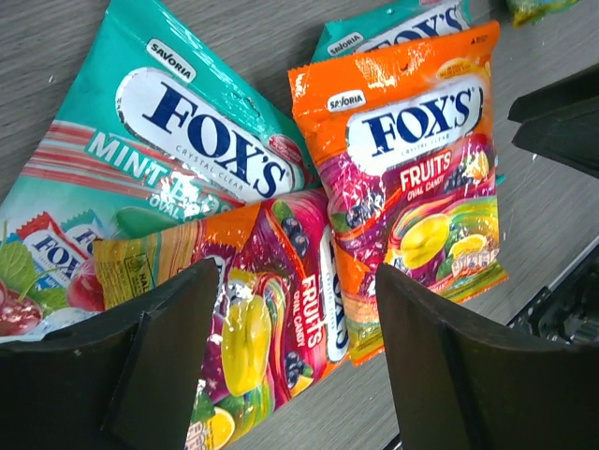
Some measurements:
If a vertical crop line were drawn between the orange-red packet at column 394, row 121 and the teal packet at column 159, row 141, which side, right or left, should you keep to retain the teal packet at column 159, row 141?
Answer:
left
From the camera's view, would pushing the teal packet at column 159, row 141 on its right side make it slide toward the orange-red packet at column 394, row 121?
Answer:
no
